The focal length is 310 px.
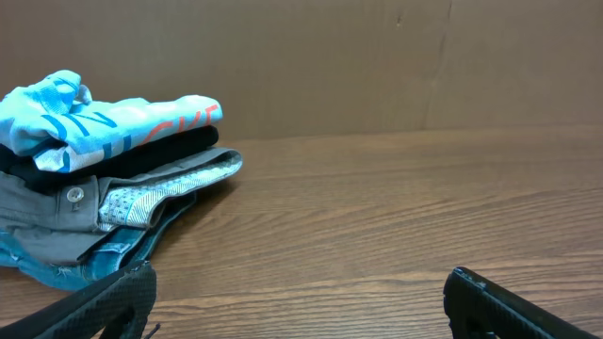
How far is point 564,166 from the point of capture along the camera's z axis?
530 millimetres

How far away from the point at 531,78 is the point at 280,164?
57.7 cm

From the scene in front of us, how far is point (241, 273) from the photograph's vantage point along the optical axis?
1.028 ft

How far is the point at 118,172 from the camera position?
1.023 ft

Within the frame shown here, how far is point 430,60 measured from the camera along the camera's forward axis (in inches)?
23.45

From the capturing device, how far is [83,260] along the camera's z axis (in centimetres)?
27.4

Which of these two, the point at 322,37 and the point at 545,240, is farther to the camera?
the point at 322,37

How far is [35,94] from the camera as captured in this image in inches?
12.23

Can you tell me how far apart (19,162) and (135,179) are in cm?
9.5

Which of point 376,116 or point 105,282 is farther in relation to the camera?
point 376,116

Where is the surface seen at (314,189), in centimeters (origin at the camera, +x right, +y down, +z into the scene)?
(1.7, 2.9, 45.4)

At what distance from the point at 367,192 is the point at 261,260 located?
0.638ft

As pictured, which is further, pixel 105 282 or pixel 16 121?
pixel 16 121

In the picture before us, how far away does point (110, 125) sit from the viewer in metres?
0.277

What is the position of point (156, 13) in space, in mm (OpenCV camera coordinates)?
(-231, -248, 480)

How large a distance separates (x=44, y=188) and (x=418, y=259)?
378 mm

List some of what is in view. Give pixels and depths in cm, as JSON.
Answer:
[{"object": "light-blue shirt", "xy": [104, 122], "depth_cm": 27.5}, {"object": "plain brown wall", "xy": [378, 65], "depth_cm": 58.2}, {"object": "grey garment", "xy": [57, 203], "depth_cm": 27.9}]

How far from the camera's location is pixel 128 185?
31.5 centimetres
